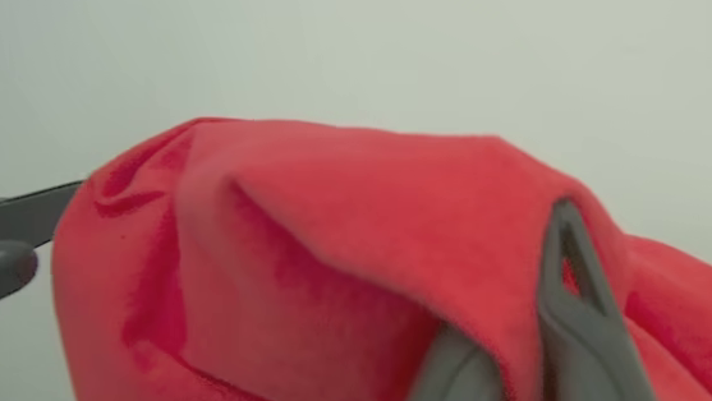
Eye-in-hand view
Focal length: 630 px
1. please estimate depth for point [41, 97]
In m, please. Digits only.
0.743
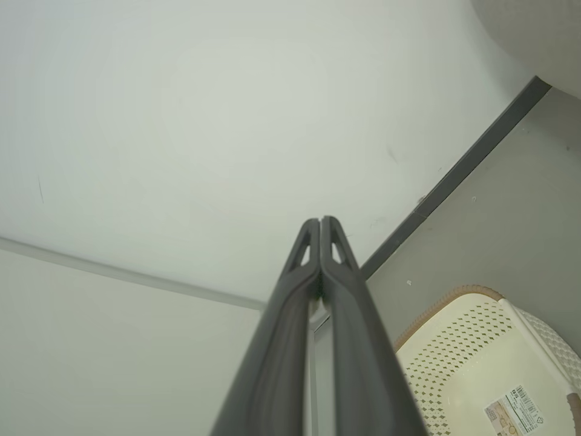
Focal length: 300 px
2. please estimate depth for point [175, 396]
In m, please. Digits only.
0.686
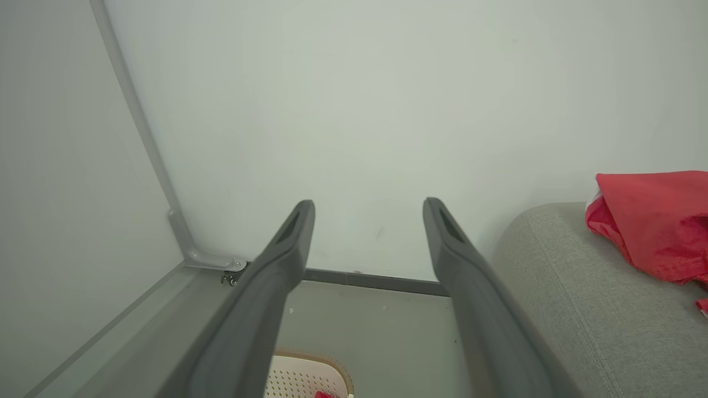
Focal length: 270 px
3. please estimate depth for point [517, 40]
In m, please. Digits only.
0.440
